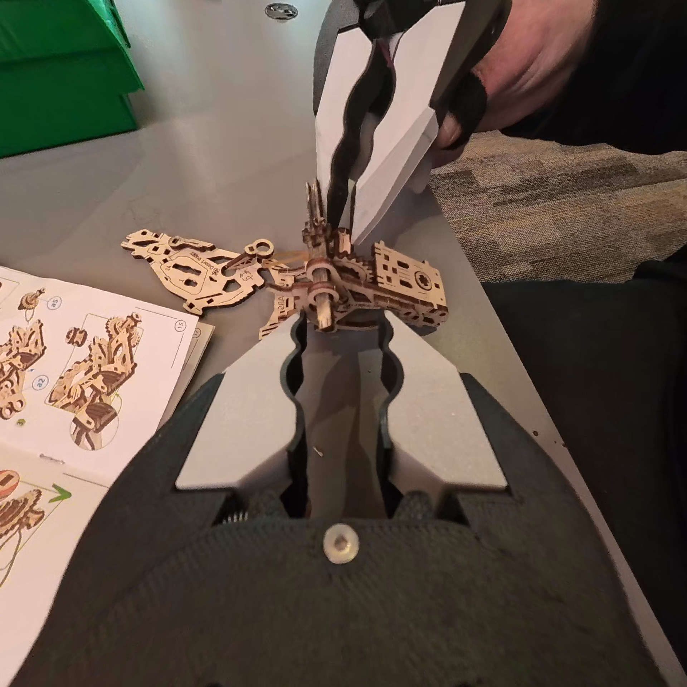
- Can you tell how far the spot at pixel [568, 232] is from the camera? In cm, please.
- About 115.5 cm from the camera.
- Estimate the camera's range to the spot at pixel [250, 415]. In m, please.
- About 0.078 m from the camera.
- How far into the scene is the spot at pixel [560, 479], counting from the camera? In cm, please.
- Estimated at 6.3 cm.
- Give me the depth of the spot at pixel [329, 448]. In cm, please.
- It's about 15.1 cm away.
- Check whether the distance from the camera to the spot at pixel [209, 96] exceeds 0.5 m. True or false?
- false
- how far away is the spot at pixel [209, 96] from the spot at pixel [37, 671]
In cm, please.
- It comes to 34.7 cm.
